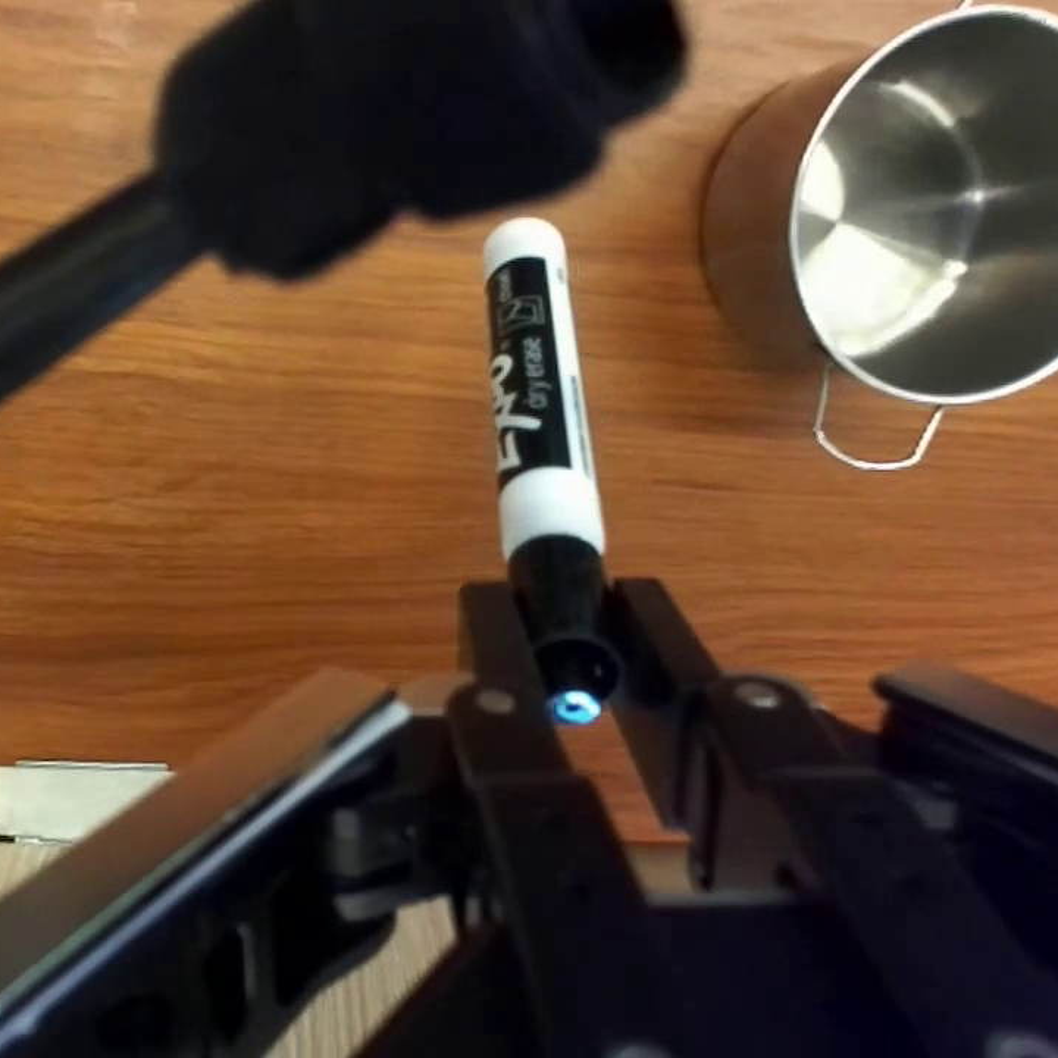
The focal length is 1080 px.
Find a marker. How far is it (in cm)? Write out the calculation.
Pixel: (537, 369)
Endpoints: (498, 478), (594, 466)
Size in pixels = sqrt((594 - 498)^2 + (478 - 466)^2) = 97 px
Real size: about 1.6 cm
Distance from the camera = focal length * real size / size in pixels = 1080 * 1.6 / 97 = 17.8 cm
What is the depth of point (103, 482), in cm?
32.8
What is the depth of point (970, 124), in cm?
31.9
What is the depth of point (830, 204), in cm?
33.0
